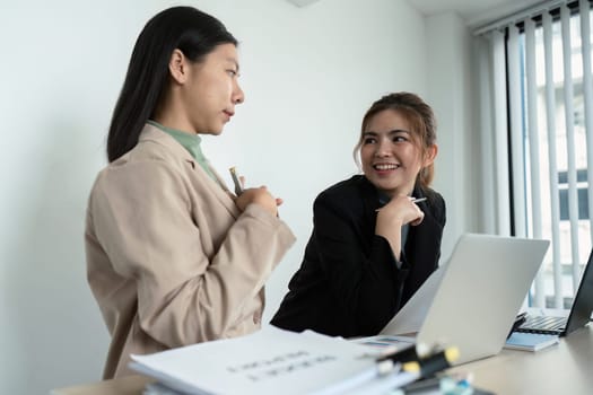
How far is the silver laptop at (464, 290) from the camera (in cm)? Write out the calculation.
Endpoints: (517, 237), (457, 364)
Physical size ≈ 21.5 cm
Apparent size = √((517 - 457)² + (364 - 237)²) = 140 px
Focal length ≈ 580 px
Distance = focal length × physical size / apparent size = 580 × 21.5 / 140 = 89.1 cm
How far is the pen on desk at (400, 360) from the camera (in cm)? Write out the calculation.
Endpoints: (379, 366), (418, 354)
Physical size ≈ 3.9 cm
Apparent size = √((418 - 379)² + (366 - 354)²) = 41 px
Distance = focal length × physical size / apparent size = 580 × 3.9 / 41 = 55.2 cm
